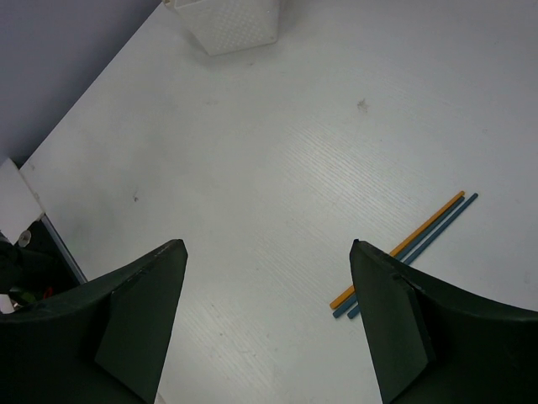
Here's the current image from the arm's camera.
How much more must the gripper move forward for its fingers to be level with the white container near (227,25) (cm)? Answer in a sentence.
Projected onto the approach axis, the distance from the fingertips to the white container comes to 42.1 centimetres.
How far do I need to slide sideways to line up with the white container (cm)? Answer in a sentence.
The horizontal offset in the image from the tool tip to the white container is 5.9 centimetres left.
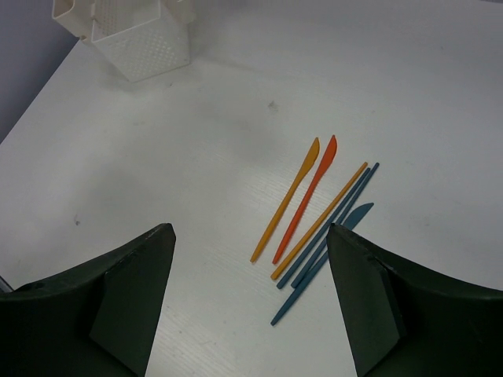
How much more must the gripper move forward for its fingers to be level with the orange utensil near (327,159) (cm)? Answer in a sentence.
Projected onto the approach axis, the distance from the fingertips to the orange utensil near (327,159) comes to 21.4 centimetres.
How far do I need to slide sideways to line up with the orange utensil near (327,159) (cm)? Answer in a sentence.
The horizontal offset in the image from the tool tip to the orange utensil near (327,159) is 10.2 centimetres right.
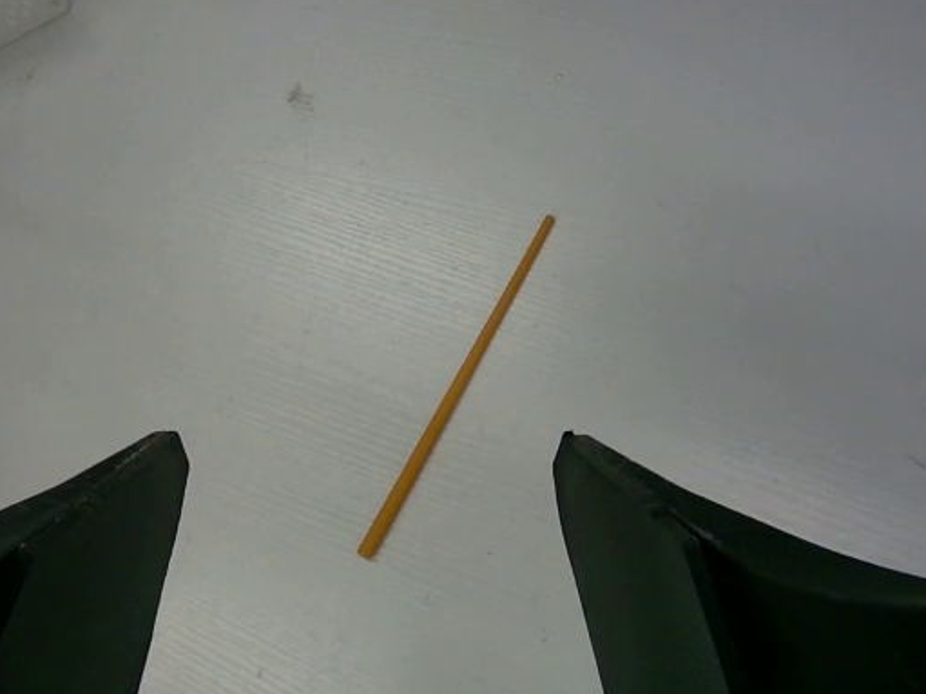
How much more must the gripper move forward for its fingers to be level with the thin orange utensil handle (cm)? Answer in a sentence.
Projected onto the approach axis, the distance from the fingertips to the thin orange utensil handle comes to 10.5 centimetres.
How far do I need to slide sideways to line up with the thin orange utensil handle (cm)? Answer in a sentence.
The horizontal offset in the image from the tool tip to the thin orange utensil handle is 2.6 centimetres right.
